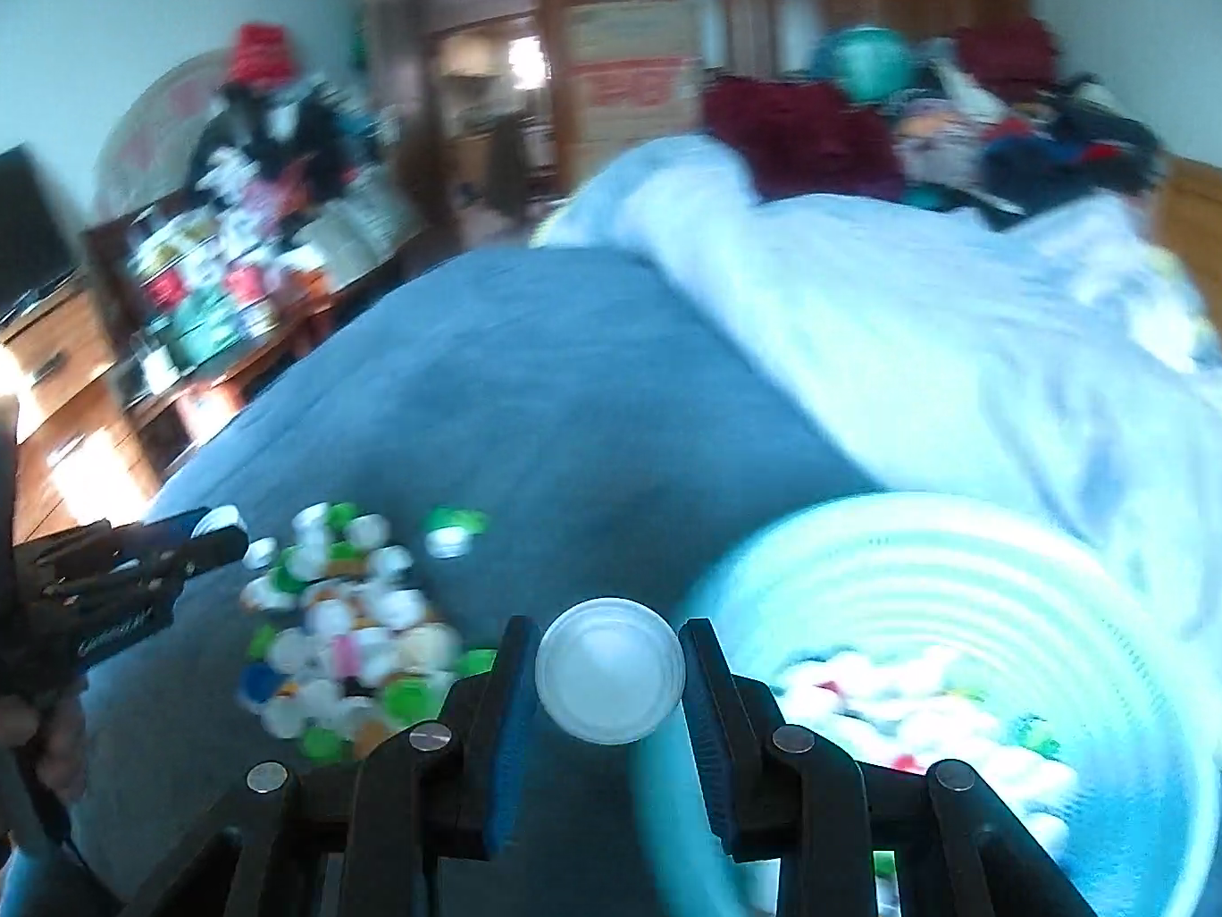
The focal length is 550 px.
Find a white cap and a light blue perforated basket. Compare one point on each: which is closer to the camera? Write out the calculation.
White cap: at (609, 657), depth ≈ 11.0 cm
Light blue perforated basket: at (887, 576), depth ≈ 34.4 cm
Comparison: 11.0 < 34.4
Closer to the camera: white cap
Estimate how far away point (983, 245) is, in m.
0.860
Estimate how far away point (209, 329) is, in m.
1.201
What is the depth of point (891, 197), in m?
1.270
